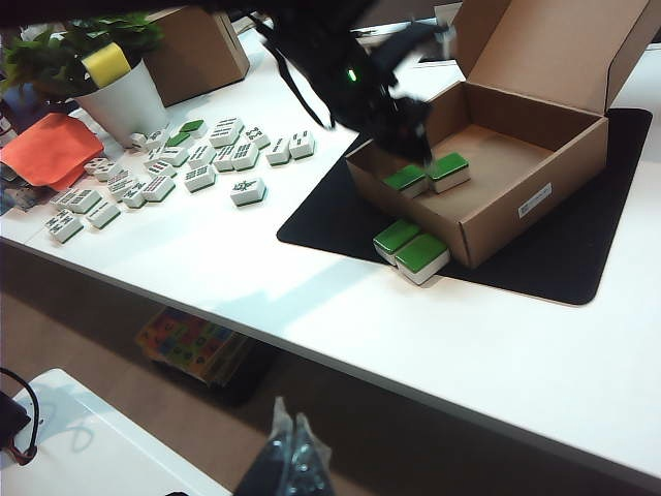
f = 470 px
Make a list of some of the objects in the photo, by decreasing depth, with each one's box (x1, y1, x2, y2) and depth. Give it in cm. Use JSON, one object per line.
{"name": "brown cardboard box", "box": [145, 6, 250, 105], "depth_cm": 103.0}
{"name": "orange paper", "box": [2, 114, 103, 191], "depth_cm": 93.7}
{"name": "white plant pot", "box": [74, 61, 168, 148], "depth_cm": 93.3}
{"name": "yellow sponge", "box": [82, 42, 130, 89], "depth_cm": 87.3}
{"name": "white mahjong tile", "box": [67, 189, 101, 214], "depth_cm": 84.0}
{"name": "white mahjong tile", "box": [160, 147, 188, 167], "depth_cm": 83.8}
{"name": "white mahjong tile", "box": [188, 145, 215, 169], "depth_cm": 80.2}
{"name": "white mahjong tile", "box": [244, 126, 271, 149], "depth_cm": 79.1}
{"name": "white mahjong tile", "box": [86, 202, 121, 229], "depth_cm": 78.5}
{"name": "white mahjong tile", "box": [122, 182, 148, 209], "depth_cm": 77.9}
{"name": "white mahjong tile", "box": [143, 176, 176, 203], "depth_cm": 77.1}
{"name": "white mahjong tile", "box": [212, 145, 235, 173], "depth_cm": 76.2}
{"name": "white mahjong tile", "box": [184, 164, 216, 193], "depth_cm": 74.7}
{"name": "white mahjong tile", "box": [231, 143, 259, 171], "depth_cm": 74.6}
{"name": "white mahjong tile", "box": [265, 137, 291, 165], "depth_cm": 71.7}
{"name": "white mahjong tile", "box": [289, 130, 315, 159], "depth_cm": 70.7}
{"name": "white mahjong tile", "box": [230, 178, 266, 207], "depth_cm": 66.5}
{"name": "brown cardboard box", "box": [347, 0, 661, 268], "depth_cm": 53.3}
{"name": "black mat", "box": [277, 109, 652, 305], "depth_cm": 42.5}

